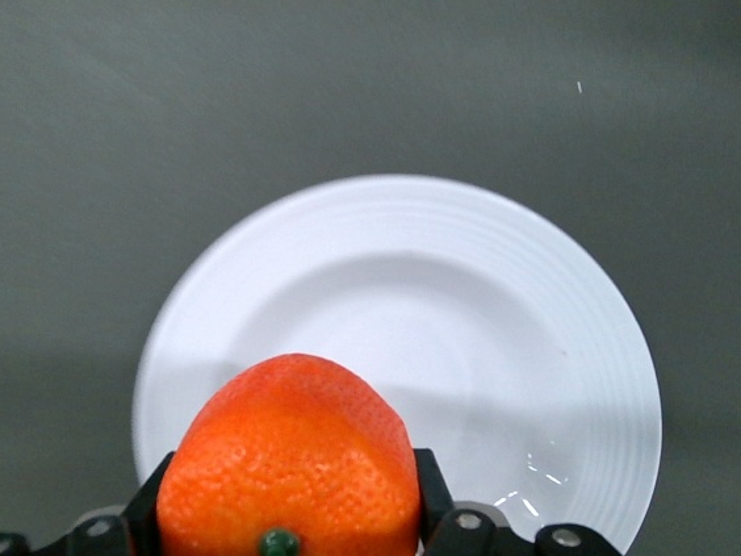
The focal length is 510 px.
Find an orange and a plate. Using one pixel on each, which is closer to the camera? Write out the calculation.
Orange: at (291, 480), depth ≈ 11.6 cm
Plate: at (461, 309), depth ≈ 22.7 cm
Depths: 11.6 < 22.7
Answer: orange
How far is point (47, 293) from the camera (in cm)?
25.1
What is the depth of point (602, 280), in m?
0.208
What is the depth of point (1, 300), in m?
0.253
